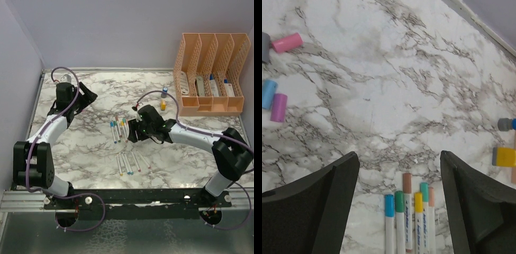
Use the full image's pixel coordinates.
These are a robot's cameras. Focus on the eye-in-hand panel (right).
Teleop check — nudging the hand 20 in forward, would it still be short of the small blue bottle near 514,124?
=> No
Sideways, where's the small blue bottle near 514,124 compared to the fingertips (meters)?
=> I'd say 0.247 m right.
